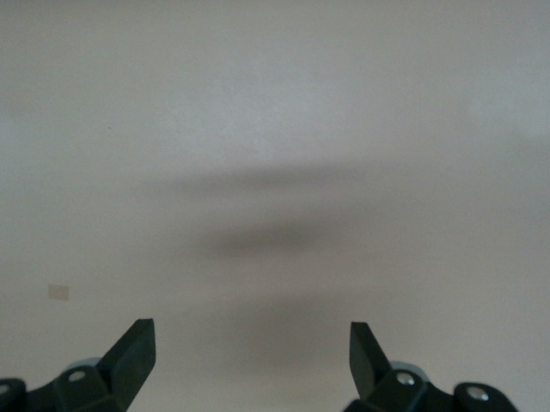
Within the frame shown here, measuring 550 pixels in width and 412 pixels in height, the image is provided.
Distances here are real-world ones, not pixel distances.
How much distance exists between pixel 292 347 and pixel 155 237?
279 millimetres

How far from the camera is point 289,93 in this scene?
470 mm

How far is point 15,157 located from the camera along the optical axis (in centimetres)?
46.1

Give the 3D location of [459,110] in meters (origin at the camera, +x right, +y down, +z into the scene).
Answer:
(0.270, -0.144, 0.489)

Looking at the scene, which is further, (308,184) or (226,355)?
(226,355)

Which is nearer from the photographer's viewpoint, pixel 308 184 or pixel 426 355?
pixel 308 184

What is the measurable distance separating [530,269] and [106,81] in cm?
71.4

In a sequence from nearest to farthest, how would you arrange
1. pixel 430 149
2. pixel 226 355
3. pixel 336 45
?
1. pixel 336 45
2. pixel 430 149
3. pixel 226 355

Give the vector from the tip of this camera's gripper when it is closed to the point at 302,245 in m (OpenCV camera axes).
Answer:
(0.050, -0.001, 0.346)

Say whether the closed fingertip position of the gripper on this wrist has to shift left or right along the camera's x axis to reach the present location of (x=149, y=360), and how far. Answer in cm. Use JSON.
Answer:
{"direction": "left", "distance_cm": 4.4}

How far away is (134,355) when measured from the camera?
0.13m

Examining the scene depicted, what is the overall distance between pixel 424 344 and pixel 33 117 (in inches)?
27.13

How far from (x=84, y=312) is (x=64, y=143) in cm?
25.5

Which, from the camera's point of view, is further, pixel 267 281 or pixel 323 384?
pixel 323 384

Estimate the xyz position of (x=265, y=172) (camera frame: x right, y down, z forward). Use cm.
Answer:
(-1.6, -5.1, 48.7)

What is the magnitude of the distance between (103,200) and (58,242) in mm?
94

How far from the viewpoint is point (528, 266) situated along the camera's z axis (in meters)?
0.54

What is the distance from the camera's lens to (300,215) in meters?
0.50

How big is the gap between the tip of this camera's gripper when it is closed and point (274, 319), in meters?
0.38

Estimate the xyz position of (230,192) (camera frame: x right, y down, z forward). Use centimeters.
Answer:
(-6.8, -2.1, 48.9)

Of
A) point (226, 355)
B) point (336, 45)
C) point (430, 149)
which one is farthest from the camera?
point (226, 355)

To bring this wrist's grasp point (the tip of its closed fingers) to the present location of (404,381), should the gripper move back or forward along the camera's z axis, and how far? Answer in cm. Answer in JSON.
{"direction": "back", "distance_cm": 6.2}

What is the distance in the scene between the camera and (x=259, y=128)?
1.560 feet

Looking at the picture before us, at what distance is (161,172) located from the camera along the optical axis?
0.48 meters

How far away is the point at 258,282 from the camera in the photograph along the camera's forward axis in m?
0.52

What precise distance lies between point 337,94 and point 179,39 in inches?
9.07

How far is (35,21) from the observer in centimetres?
43.3
